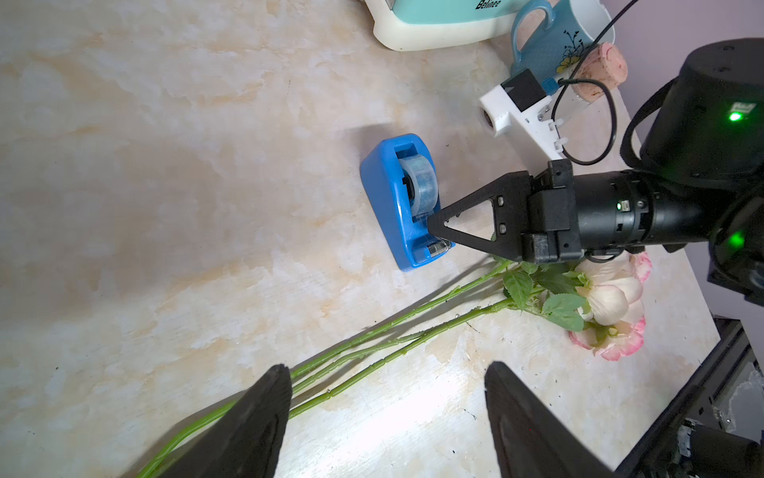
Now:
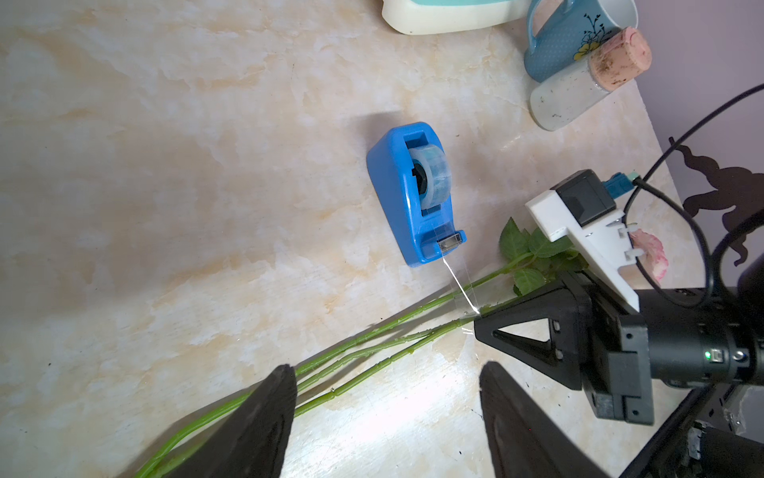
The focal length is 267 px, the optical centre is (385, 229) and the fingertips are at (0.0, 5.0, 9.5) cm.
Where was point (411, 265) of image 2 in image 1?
[404, 269]
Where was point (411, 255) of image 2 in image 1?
[403, 260]
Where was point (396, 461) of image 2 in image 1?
[391, 460]
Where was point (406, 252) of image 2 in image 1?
[399, 257]
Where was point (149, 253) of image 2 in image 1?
[152, 260]
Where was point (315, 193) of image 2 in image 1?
[310, 202]
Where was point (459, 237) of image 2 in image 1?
[449, 242]
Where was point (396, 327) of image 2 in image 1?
[389, 329]
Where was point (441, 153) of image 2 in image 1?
[429, 163]
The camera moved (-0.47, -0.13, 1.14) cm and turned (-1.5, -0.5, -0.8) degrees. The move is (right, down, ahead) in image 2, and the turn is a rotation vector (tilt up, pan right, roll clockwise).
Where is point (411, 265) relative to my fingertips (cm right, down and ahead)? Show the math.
Same point in image 1: (404, 269)
Lens distortion: small
With the camera's turn undone = (404, 269) rotated by (1.5, 0.5, 0.8) degrees = (406, 262)
Parallax in x = 406 - 411 = -5 px, too small to triangulate
Estimated depth ≈ 25.6 cm
Right of the camera ≈ 2.5 cm
Down from the camera ≈ 3.2 cm
Offset = (right, down, depth) - fingertips = (2.5, 3.2, 25.6) - (0.0, 5.0, 9.5) = (2.5, -1.8, 16.1) cm
Would closing now pinch that exact spot? no
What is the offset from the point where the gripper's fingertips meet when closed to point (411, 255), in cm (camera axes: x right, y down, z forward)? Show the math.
Same point in image 1: (403, 260)
Lens distortion: small
With the camera's turn undone = (403, 260) rotated by (1.5, 0.5, 0.8) degrees = (405, 253)
Parallax in x = 405 - 411 = -6 px, too small to triangulate
Estimated depth ≈ 24.9 cm
Right of the camera = (x - centre x) * depth / focal length = (411 - 385) * 24.9 / 267 = 2.4 cm
Down from the camera = (y - centre y) * depth / focal length = (255 - 229) * 24.9 / 267 = 2.4 cm
Offset = (right, down, depth) - fingertips = (2.4, 2.4, 24.9) - (0.0, 5.0, 9.5) = (2.4, -2.6, 15.4) cm
Would closing now pinch that exact spot? no
